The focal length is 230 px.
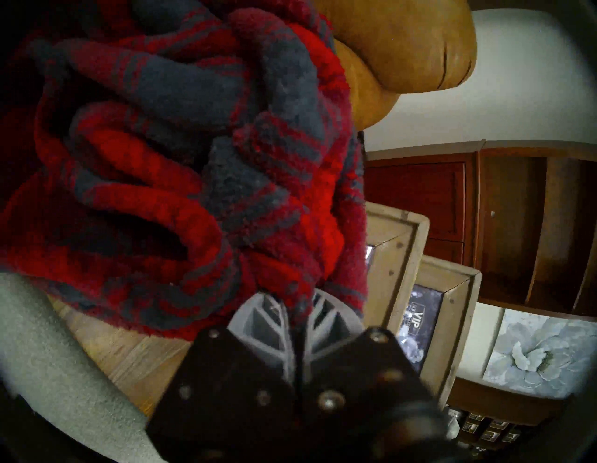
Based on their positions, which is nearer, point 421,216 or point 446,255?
point 421,216

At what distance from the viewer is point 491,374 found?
4.983ft

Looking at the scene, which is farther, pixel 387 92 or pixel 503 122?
pixel 503 122

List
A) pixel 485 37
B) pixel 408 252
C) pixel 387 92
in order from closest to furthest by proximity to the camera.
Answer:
1. pixel 408 252
2. pixel 387 92
3. pixel 485 37

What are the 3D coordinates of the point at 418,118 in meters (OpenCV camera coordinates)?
(0.777, -0.682, 1.327)

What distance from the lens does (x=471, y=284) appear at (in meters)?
0.434

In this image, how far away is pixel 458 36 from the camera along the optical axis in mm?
380

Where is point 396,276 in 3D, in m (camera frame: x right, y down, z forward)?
(0.147, 0.072, 0.321)

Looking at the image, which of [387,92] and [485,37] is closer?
[387,92]

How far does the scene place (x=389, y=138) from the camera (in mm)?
1511

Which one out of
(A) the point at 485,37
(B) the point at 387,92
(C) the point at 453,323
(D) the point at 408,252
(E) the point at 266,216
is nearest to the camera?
(E) the point at 266,216

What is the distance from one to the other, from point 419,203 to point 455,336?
900 millimetres

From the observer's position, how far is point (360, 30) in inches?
17.06

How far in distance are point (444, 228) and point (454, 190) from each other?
0.213 m

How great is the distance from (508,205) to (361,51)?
1302mm

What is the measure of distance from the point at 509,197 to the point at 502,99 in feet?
1.791

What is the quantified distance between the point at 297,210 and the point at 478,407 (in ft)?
8.546

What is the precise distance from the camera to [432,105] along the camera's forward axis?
1239 mm

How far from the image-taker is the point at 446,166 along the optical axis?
1.000 metres

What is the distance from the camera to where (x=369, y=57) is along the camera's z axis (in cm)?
47.8

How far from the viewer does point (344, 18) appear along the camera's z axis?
0.425m

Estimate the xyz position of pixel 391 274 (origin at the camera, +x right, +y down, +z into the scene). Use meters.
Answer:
(0.142, 0.069, 0.325)

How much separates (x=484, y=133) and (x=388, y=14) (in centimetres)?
113.2
